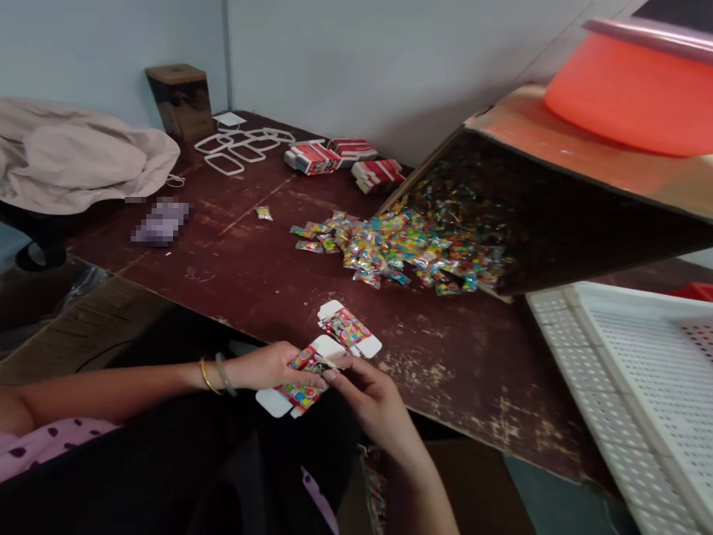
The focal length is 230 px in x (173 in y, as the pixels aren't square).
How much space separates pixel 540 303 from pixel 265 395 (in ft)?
2.110

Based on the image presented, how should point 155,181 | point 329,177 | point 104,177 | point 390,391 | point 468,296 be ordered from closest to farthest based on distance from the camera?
point 390,391, point 104,177, point 155,181, point 468,296, point 329,177

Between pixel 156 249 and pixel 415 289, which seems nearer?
pixel 156 249

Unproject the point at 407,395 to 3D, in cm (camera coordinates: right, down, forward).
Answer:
(7.7, 28.2, 43.3)

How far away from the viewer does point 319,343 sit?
0.303 meters

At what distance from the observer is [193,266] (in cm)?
39.3

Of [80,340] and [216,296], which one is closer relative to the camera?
[216,296]

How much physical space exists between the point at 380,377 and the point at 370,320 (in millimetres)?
199

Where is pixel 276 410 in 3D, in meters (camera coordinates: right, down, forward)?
(-0.096, 0.230, 0.269)

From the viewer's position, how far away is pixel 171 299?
0.343m

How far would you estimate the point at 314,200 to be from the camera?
24.95 inches

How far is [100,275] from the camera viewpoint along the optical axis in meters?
0.457

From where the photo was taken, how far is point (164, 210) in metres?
0.414

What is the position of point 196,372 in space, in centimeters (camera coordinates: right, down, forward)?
(-18.0, 16.2, 22.9)

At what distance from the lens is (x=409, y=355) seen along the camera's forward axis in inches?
18.86

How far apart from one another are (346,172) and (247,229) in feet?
1.462

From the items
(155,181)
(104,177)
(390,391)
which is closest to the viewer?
(390,391)

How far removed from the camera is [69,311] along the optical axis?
0.388 meters

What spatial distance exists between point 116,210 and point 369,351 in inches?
26.05

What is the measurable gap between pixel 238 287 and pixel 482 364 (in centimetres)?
51.3

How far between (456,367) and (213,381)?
0.441 m

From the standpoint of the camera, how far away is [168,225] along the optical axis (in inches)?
16.34

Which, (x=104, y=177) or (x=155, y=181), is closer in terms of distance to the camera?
(x=104, y=177)
